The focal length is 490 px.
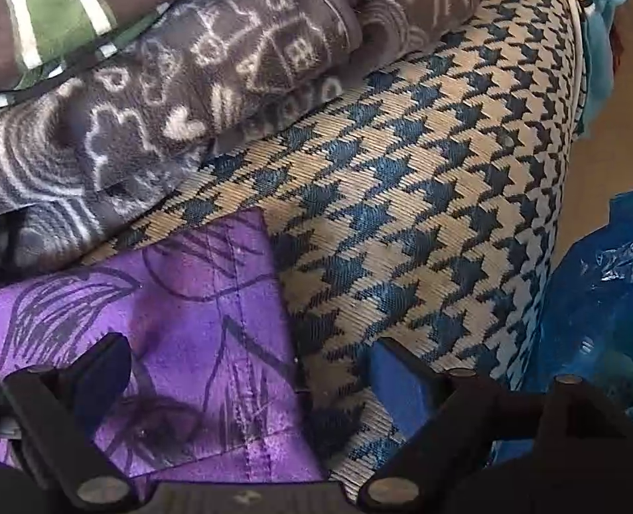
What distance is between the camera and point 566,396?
83 mm

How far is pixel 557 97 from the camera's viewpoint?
252mm

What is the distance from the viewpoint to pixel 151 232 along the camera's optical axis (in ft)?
0.653

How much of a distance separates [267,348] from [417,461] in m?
0.091

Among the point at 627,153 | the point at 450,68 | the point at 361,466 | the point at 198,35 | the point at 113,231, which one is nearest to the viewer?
the point at 361,466

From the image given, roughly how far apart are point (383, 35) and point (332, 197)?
0.079 m

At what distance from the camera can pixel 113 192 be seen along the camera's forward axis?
189mm

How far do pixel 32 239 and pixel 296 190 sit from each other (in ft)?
0.367

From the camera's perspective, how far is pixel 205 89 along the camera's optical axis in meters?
0.173

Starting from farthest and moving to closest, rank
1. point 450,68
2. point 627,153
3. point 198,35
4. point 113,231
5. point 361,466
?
point 627,153 > point 450,68 > point 113,231 > point 198,35 > point 361,466

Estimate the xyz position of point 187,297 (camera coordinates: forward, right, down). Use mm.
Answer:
(165, -44, 14)

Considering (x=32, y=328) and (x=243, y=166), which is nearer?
(x=32, y=328)

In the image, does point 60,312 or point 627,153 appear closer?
point 60,312

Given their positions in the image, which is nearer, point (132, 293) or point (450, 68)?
point (132, 293)

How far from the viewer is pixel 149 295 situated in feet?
0.547

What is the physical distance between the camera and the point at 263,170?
20.8 centimetres

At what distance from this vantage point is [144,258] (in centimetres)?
17.1

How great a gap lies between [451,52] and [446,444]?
22.1 centimetres

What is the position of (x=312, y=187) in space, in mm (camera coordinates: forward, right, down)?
(202, -1, -28)

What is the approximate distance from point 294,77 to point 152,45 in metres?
0.057

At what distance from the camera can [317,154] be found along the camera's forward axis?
21.0 cm

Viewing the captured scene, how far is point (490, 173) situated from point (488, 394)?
0.142m

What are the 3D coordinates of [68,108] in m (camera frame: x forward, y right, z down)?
(0.159, -0.090, -0.054)
